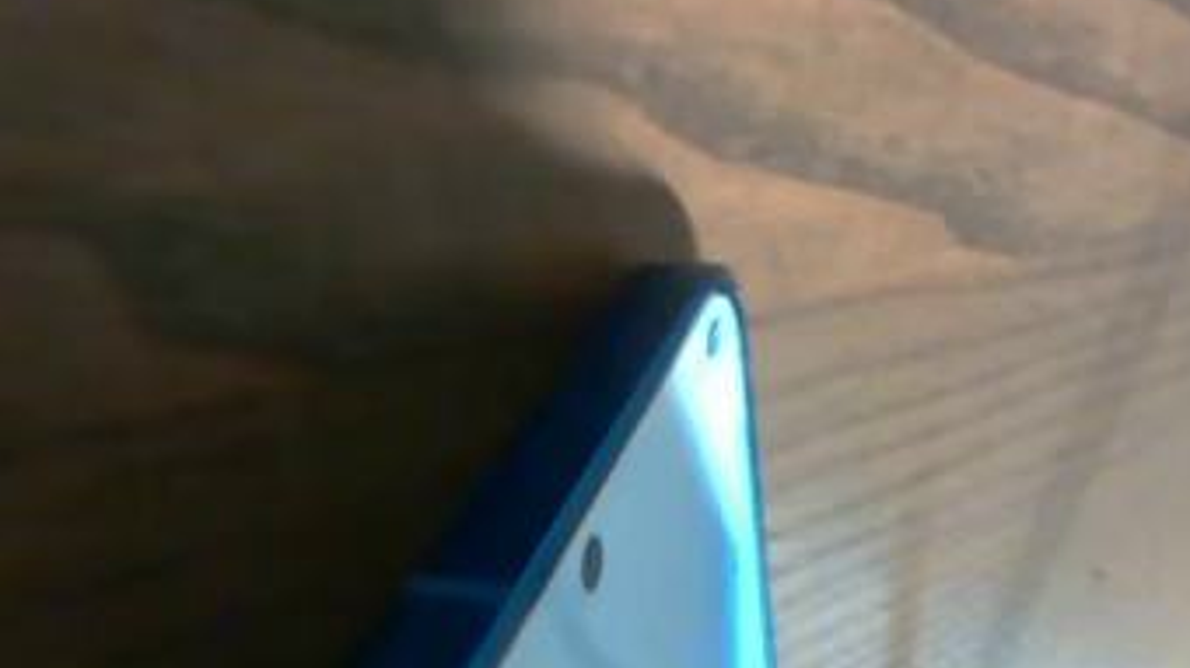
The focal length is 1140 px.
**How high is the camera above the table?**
It's 6.8 cm up.

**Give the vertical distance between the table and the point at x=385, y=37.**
Its height is 0.0 cm.

